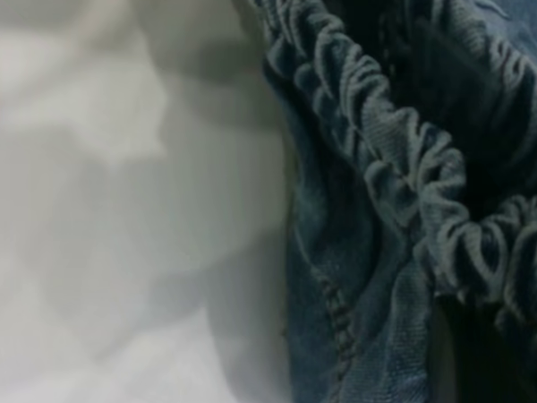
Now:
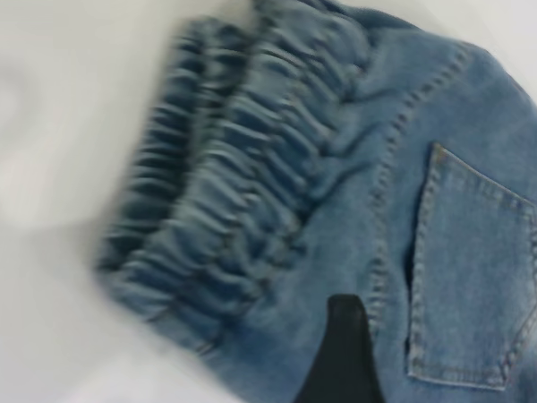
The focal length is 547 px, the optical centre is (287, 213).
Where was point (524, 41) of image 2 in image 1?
out of view
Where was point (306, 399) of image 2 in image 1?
on the gripper
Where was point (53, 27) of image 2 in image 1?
out of view
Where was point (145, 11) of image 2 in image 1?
out of view
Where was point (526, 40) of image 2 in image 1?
out of view
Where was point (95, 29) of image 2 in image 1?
out of view
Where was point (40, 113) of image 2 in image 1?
out of view
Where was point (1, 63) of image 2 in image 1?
out of view
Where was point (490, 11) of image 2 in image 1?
out of view
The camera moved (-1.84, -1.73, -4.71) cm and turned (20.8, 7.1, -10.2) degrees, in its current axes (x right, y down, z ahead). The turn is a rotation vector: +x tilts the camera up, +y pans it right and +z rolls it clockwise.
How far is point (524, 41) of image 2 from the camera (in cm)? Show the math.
Match in image 1: out of view, so can't triangulate
Depth by eye ≈ 38.2 cm
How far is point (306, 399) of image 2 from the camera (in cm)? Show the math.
Match in image 1: it moves with the camera, so can't triangulate
Depth by eye ≈ 8.4 cm
